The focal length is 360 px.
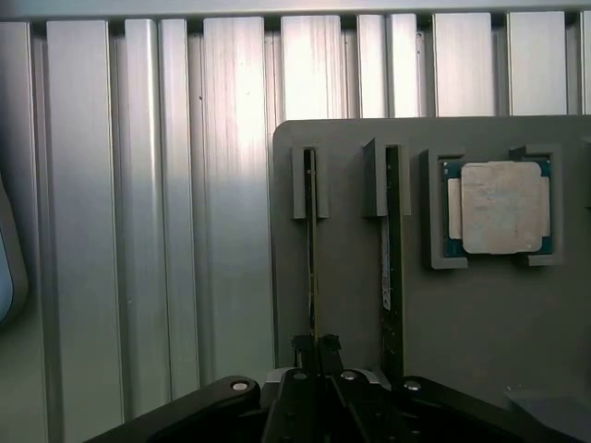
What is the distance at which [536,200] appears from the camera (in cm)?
16.9

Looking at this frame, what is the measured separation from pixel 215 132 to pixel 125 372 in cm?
13.2

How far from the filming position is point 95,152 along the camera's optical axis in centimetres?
18.5

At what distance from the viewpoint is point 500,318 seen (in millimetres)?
182

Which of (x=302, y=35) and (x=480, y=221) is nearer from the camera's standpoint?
(x=480, y=221)

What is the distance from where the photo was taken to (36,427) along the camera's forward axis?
7.26 inches

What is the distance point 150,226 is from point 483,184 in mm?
164

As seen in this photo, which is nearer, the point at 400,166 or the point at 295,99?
the point at 400,166

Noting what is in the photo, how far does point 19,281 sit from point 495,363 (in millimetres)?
231

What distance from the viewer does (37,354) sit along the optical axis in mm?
184

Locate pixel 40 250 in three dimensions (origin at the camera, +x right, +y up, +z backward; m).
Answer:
(-0.130, -0.013, -0.184)

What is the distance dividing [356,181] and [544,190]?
0.287ft

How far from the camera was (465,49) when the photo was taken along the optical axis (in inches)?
7.45

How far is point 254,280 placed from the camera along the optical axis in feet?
0.611

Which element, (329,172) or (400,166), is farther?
(329,172)

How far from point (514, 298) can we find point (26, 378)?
252mm

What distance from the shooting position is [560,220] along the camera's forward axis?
0.559 feet

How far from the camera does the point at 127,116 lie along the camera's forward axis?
188mm

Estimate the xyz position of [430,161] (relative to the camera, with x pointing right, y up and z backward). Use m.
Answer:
(0.064, 0.030, -0.170)

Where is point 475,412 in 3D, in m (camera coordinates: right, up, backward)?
(0.043, -0.044, -0.085)

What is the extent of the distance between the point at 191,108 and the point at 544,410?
229mm
